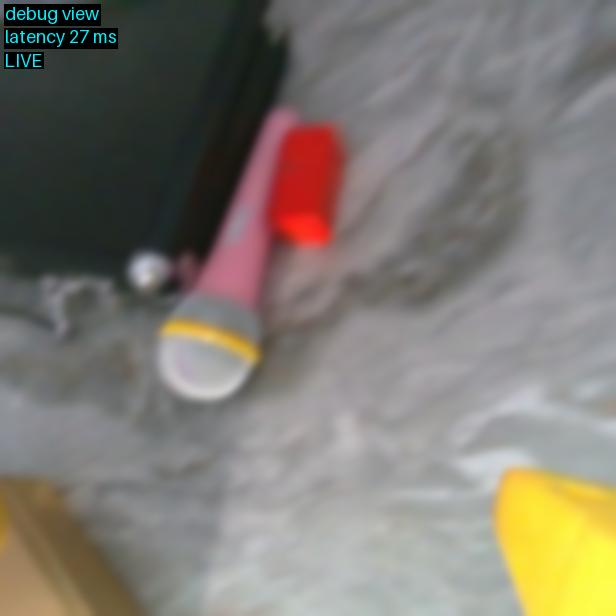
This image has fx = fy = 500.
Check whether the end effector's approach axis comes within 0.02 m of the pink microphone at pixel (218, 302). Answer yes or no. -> No.
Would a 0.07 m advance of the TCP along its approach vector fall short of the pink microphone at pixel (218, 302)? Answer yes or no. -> Yes.
